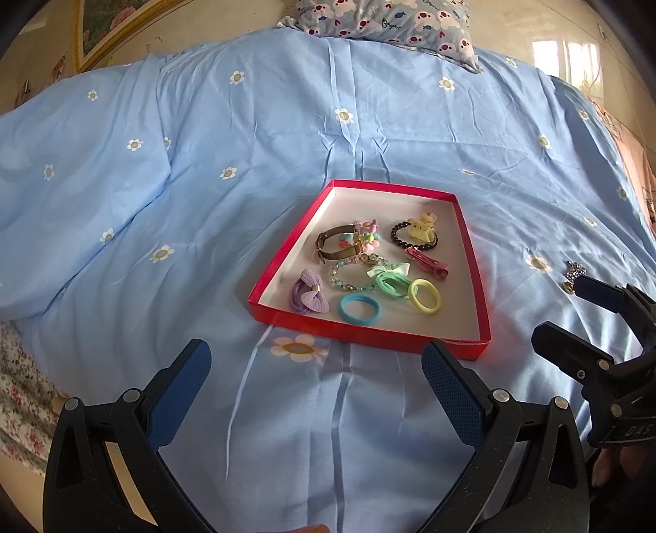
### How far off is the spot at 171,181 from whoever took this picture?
62.8 centimetres

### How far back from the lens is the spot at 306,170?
55.1 centimetres

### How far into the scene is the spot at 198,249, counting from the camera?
36.6 centimetres

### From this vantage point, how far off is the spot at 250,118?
56.8 centimetres

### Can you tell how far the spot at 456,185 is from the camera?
41.2 centimetres

